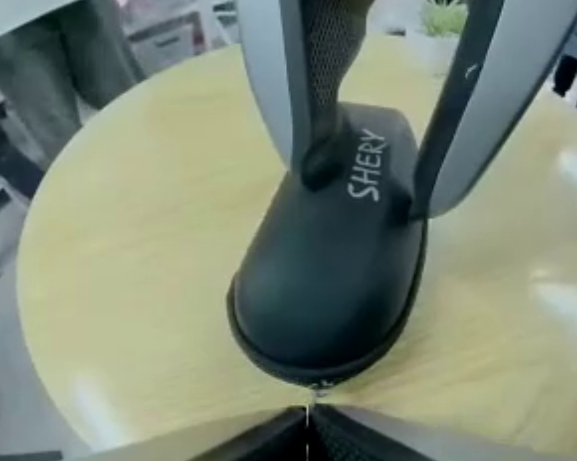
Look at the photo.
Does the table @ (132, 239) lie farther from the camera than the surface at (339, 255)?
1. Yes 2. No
1
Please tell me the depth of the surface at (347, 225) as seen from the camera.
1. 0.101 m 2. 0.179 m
1
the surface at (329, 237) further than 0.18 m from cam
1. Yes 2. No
2
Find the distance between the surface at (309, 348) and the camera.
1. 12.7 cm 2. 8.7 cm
2
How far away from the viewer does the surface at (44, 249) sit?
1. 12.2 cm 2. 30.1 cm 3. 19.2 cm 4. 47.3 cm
3
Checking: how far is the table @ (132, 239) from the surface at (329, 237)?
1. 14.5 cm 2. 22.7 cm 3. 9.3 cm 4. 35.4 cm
1
